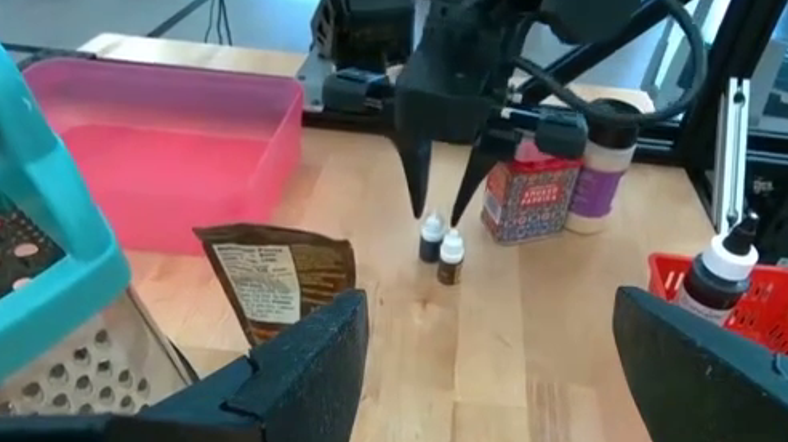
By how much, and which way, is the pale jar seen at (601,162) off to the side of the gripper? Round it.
right by 12 cm
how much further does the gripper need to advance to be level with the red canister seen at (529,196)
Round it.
about 30 cm
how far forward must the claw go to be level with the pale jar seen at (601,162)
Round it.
about 30 cm
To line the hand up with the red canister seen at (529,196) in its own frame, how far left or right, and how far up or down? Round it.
right by 6 cm, down by 7 cm
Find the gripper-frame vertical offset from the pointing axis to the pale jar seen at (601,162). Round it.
down by 5 cm
